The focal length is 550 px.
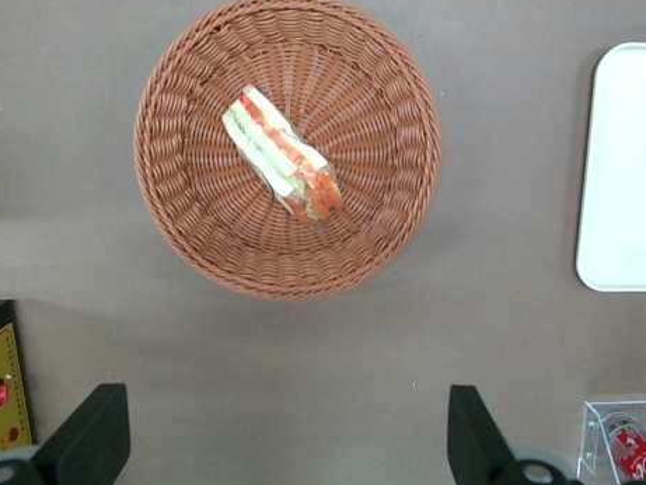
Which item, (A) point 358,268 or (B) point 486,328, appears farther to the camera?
(B) point 486,328

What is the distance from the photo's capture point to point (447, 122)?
569 millimetres

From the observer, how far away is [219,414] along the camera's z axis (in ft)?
2.116

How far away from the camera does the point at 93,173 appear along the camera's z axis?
1.900 ft

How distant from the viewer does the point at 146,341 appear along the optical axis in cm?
62.3

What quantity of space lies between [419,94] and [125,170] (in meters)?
0.316

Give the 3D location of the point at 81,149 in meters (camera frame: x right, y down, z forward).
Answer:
(-0.254, -0.099, 0.573)

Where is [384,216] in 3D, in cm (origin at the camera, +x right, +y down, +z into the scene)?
(6.4, -2.7, 56.6)

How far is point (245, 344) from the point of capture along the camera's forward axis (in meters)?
0.625

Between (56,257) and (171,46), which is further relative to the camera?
(56,257)

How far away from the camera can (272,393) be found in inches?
25.17

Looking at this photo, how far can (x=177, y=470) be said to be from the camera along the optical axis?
0.661 metres

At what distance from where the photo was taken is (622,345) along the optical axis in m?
0.629

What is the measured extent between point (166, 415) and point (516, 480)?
60.4 cm

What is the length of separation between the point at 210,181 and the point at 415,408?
1.155ft

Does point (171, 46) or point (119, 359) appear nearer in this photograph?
point (171, 46)

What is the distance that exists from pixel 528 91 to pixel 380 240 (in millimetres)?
223

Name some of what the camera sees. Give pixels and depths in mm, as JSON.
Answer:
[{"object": "sandwich", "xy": [282, 153], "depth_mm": 465}, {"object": "reddish-brown wicker basket", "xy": [184, 212], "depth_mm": 556}]
